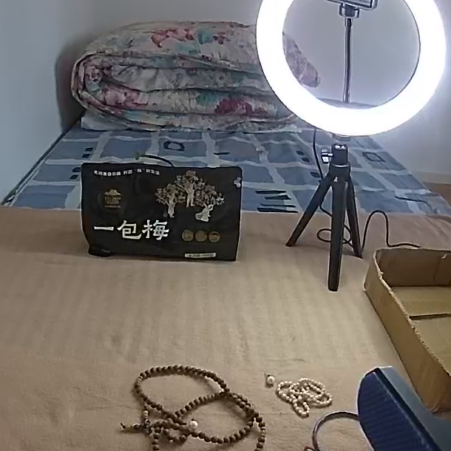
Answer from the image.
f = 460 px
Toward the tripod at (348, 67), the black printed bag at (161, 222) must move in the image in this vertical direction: up.
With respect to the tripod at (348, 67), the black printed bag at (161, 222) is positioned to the left in the frame.
